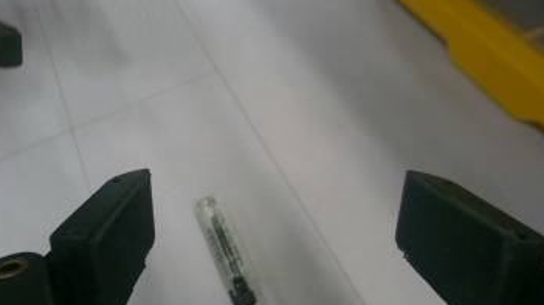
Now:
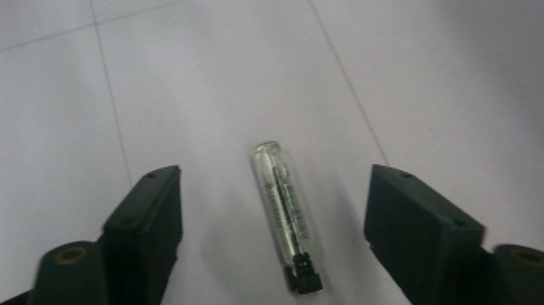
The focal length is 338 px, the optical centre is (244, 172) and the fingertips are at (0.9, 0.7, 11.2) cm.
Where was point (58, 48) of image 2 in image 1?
[44, 152]
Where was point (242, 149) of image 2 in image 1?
[188, 206]
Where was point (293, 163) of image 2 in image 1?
[228, 212]
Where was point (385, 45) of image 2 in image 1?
[288, 114]
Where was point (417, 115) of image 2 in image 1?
[318, 161]
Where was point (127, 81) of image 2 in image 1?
[99, 168]
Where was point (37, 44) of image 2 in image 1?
[28, 150]
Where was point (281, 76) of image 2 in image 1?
[213, 148]
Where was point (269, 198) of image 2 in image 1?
[210, 238]
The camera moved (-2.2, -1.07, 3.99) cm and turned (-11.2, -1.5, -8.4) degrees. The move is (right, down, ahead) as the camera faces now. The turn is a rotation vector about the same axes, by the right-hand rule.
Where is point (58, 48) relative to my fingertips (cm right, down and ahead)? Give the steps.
Match in image 1: (44, 152)
Lens distortion: small
Without the rotation = (44, 152) rotated by (11.2, 1.5, 8.4) degrees = (58, 55)
Parallax in y = 55 - 48 = 7 px, too small to triangulate
Estimated depth ≈ 14.3 cm
Right of the camera = (x - centre x) * depth / focal length = (58 - 244) * 14.3 / 338 = -7.9 cm
Down from the camera = (y - centre y) * depth / focal length = (48 - 172) * 14.3 / 338 = -5.2 cm
From the fingertips = (right, down, depth) - fingertips = (-7.9, -5.2, 14.3) - (0.9, 0.7, 11.2) = (-8.8, -5.9, 3.1) cm
Would closing now pinch that exact spot? no
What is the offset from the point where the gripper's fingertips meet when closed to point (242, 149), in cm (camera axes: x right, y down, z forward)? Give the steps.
Match in image 1: (188, 206)
Lens distortion: small
Without the rotation = (188, 206) rotated by (11.2, 1.5, 8.4) degrees = (197, 132)
Parallax in x = 197 - 242 = -45 px
Pixels from centre = 197 - 244 = -47 px
Depth = (focal length * move right - pixels from centre * move ahead) / parallax = (338 * (-2.2) - (-47) * 3.99) / (-45) = (-743.6 - (-187.53)) / (-45) = -556.07 / (-45) = 12.4 cm
Right of the camera = (x - centre x) * depth / focal length = (242 - 244) * 12.4 / 338 = -0.1 cm
Down from the camera = (y - centre y) * depth / focal length = (149 - 172) * 12.4 / 338 = -0.8 cm
From the fingertips = (right, down, depth) - fingertips = (-0.1, -0.8, 12.4) - (0.9, 0.7, 11.2) = (-1.0, -1.5, 1.2) cm
Would closing now pinch that exact spot? no
